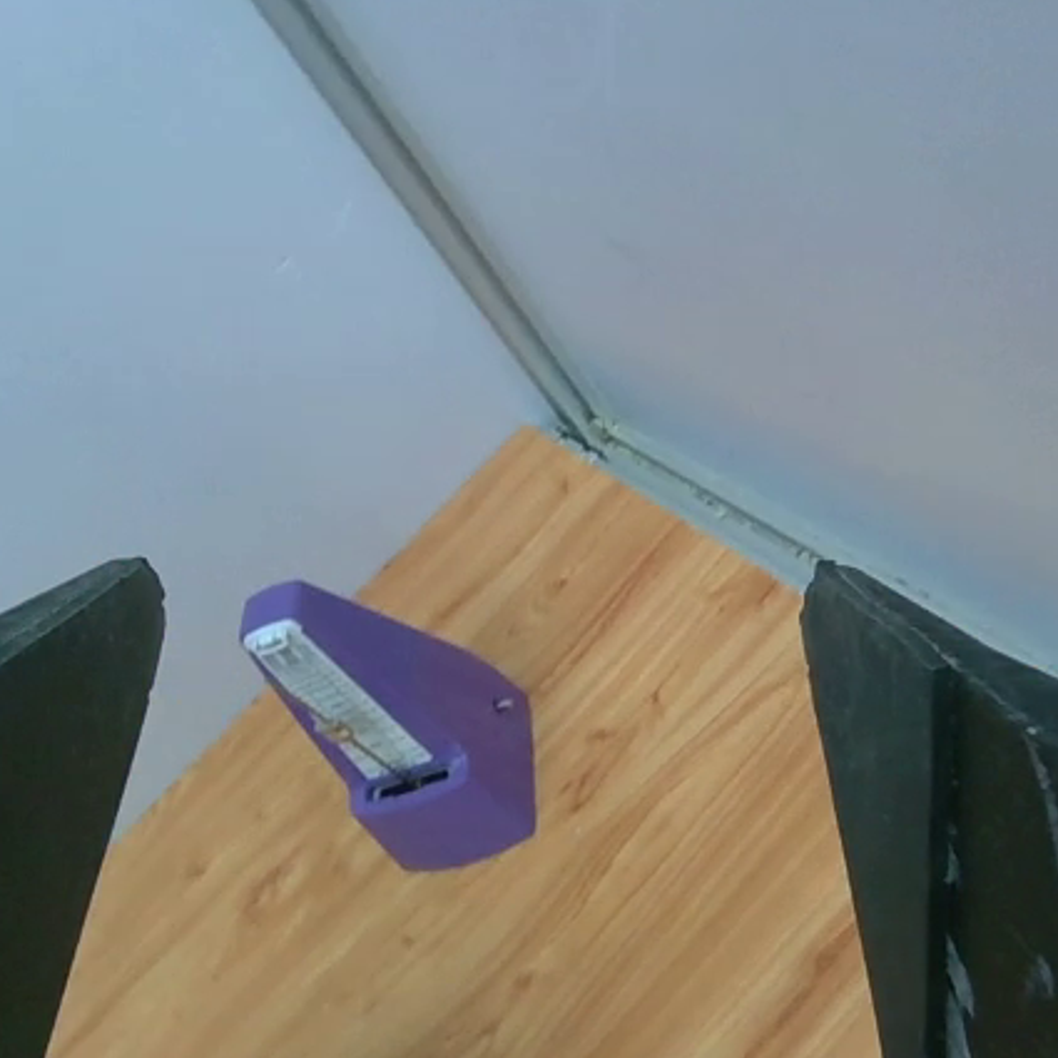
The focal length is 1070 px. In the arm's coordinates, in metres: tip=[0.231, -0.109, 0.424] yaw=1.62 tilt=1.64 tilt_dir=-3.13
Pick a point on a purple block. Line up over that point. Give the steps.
Purple block: at (414, 715)
Going straight down, the gripper lands: below the picture
Gap right in the picture ≈ -0.232 m
Gap up in the picture ≈ 0.211 m
Picture right, in the arm's axes = (cos(yaw), sin(yaw)) = (cos(1.62), sin(1.62)) = (-0.049, 0.999)
Picture up, in the arm's axes = (-sin(yaw), cos(yaw)) = (-0.999, -0.049)
Move = gap right × picture right + gap up × picture up = -0.232 × (-0.049, 0.999) + 0.211 × (-0.999, -0.049) = (-0.199, -0.242) m
Goal = tip + move = (0.231, -0.109) + (-0.199, -0.242) = (0.032, -0.351) m
Length of the move = √((-0.199)² + (-0.242)²) = 0.313 m
Lined up already (within 0.02 m)? 0.313 ≥ 0.02, so no
